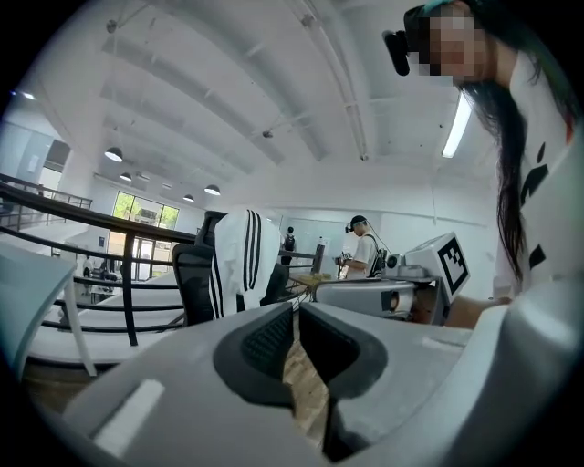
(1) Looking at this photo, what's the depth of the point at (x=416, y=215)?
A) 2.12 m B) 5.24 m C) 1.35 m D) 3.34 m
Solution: A)
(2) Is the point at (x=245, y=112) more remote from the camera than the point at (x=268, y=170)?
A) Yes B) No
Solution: B)
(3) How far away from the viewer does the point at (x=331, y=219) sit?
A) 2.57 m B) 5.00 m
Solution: B)
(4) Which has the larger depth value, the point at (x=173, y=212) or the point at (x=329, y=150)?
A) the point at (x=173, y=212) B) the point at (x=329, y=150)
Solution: A)
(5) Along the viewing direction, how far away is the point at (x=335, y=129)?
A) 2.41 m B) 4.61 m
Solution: A)
